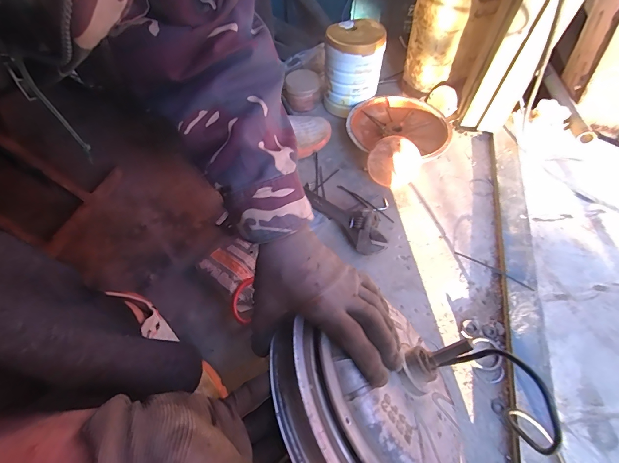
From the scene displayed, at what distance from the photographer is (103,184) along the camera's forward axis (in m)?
0.654

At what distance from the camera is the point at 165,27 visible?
0.904 feet

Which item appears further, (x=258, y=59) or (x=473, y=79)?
(x=473, y=79)

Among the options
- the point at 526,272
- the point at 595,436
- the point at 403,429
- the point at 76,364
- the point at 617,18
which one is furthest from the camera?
the point at 617,18

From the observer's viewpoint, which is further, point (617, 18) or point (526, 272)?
point (617, 18)

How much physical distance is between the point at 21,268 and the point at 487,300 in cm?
59.0

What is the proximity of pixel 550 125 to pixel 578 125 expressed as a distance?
53 millimetres

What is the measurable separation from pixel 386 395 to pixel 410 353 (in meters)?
0.057

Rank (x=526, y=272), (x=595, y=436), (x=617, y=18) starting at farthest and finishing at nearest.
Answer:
1. (x=617, y=18)
2. (x=526, y=272)
3. (x=595, y=436)

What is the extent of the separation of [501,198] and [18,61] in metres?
0.718

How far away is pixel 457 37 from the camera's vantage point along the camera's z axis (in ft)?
2.211

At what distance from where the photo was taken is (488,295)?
0.543 meters

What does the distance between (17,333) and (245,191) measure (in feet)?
0.641

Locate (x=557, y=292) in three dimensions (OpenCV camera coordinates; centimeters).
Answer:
(41.9, 10.2, 57.2)

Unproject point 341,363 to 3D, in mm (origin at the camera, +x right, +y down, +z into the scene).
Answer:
(28, 120, 301)

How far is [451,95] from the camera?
724mm

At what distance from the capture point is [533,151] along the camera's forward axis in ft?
2.480

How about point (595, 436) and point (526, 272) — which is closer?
point (595, 436)

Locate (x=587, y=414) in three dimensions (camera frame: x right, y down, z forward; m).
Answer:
(0.384, 0.253, 0.477)

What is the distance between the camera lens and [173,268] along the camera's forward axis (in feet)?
1.897

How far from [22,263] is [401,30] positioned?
3.361 ft

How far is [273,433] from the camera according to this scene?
297mm

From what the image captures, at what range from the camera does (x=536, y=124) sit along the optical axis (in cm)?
79.4
